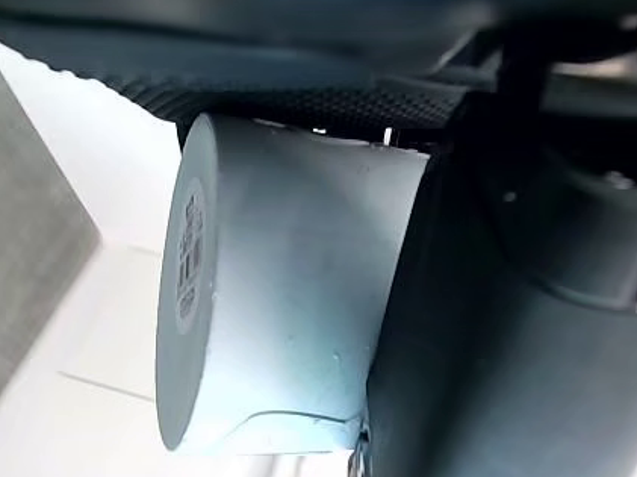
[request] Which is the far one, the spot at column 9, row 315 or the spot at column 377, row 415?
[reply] The spot at column 9, row 315, I'd say.
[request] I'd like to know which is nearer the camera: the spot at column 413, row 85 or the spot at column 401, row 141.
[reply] Looks like the spot at column 413, row 85.
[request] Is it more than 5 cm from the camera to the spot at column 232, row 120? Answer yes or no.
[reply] yes
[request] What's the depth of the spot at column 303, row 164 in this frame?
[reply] Depth: 8.4 cm.
